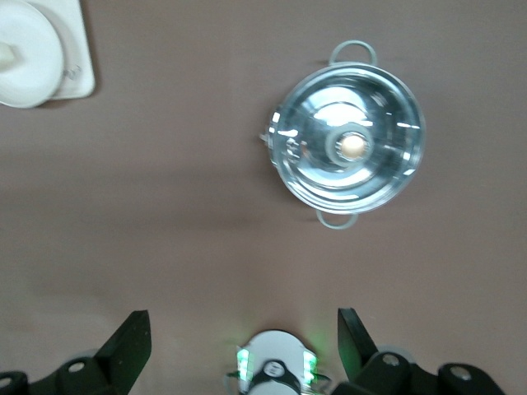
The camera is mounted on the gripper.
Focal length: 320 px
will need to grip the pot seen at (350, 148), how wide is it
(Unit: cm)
roughly 26.7cm
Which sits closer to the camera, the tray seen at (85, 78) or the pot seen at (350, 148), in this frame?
The pot is nearer.
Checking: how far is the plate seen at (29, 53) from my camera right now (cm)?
Estimated at 63.4cm.
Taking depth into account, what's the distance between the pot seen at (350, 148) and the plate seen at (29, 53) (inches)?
Straight line: 25.9in.
